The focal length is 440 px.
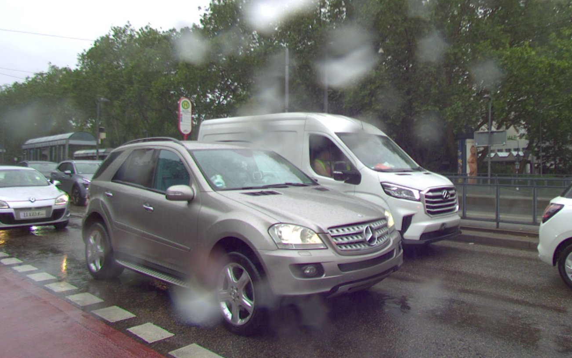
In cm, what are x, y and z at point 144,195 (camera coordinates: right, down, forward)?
(-156, 18, 510)

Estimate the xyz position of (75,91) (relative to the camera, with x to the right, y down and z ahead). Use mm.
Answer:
(-28225, -11598, 62340)

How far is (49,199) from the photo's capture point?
33.4ft

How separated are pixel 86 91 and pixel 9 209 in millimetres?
63914

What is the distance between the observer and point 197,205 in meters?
4.38

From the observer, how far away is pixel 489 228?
333 inches

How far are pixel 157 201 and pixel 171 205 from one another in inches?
9.3

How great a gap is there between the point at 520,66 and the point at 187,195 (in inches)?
1164

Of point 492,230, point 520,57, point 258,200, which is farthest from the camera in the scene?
point 520,57

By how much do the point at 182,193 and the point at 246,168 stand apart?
3.36 ft

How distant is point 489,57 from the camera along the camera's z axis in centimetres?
3030

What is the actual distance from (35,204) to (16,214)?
40 centimetres

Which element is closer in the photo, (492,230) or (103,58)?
(492,230)

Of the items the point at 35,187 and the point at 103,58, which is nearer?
the point at 35,187

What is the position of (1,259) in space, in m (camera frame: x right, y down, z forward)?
(-5.66, 1.54, 9.57)

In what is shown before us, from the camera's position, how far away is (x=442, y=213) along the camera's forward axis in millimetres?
6685

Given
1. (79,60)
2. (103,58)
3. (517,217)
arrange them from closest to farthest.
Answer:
(517,217), (103,58), (79,60)

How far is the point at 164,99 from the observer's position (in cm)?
6058

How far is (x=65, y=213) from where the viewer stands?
411 inches

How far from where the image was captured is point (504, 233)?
8.16m

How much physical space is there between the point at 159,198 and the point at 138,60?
53857 mm

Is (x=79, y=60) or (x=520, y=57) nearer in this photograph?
(x=520, y=57)

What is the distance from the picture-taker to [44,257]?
394 inches
